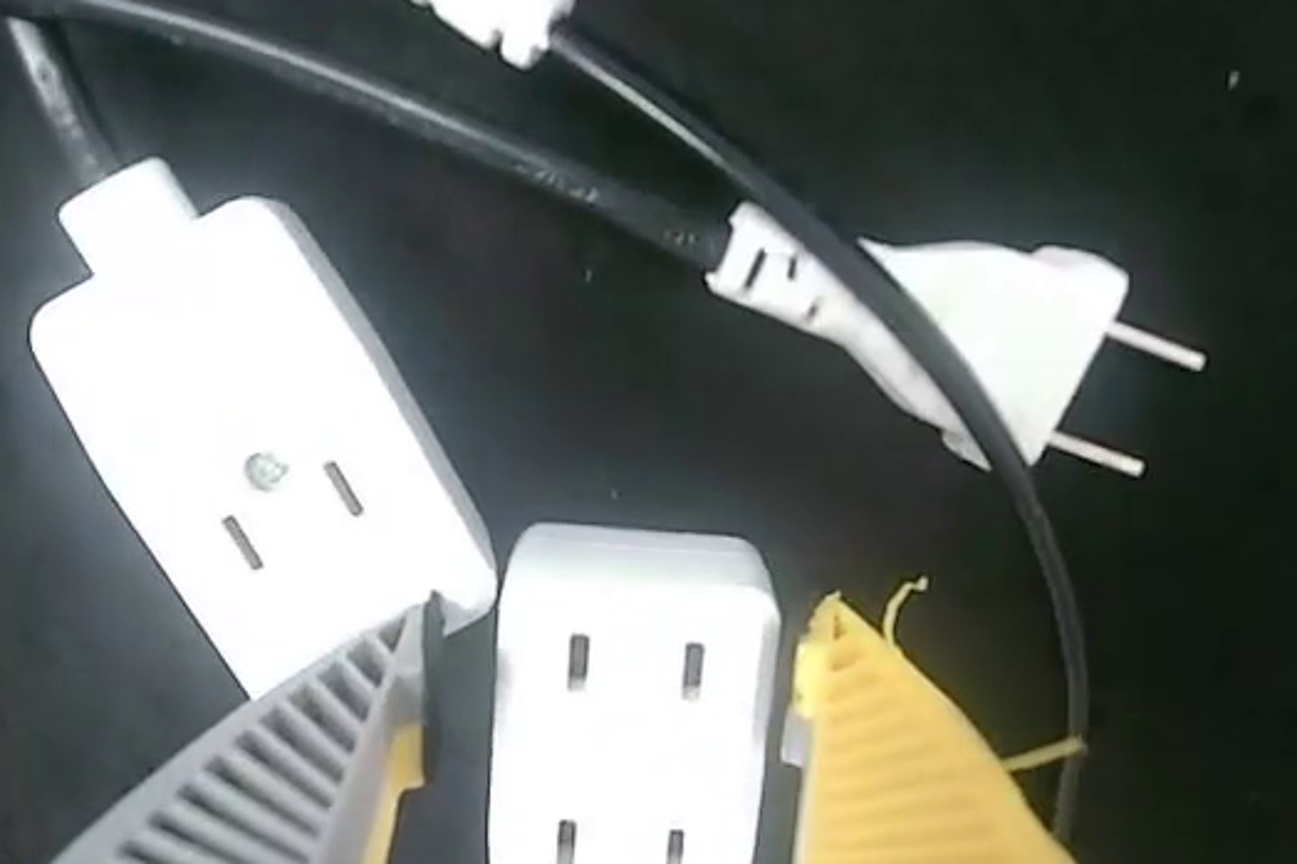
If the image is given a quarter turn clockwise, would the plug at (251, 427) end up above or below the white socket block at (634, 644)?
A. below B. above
B
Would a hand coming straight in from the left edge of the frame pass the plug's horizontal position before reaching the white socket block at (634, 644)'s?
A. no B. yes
B
